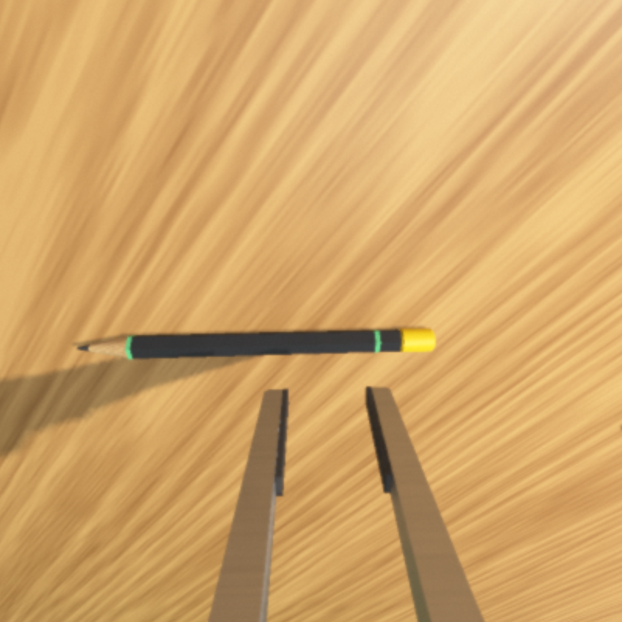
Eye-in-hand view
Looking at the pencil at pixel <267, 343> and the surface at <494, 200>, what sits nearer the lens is the surface at <494, 200>.
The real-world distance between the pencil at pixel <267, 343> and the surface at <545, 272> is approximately 11.5cm.
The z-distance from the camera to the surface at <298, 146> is 12.3cm.
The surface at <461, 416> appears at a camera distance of 20.8cm.
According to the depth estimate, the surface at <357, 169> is 12.9cm from the camera.
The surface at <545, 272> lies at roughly 15.7cm from the camera.
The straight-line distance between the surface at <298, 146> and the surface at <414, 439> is 16.4cm.
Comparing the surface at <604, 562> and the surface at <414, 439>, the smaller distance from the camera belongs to the surface at <414, 439>.
